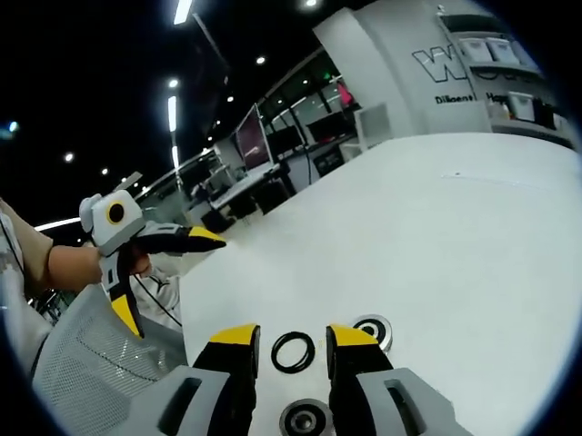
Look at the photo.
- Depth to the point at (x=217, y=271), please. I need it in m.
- 0.406 m.
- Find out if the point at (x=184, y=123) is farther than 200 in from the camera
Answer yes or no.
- No.
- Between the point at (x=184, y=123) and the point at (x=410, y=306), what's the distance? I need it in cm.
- 399.2 cm.
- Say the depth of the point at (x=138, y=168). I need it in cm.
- 306.4 cm.
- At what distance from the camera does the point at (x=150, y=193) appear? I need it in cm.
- 370.6 cm.
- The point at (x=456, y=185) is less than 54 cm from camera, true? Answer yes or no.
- Yes.
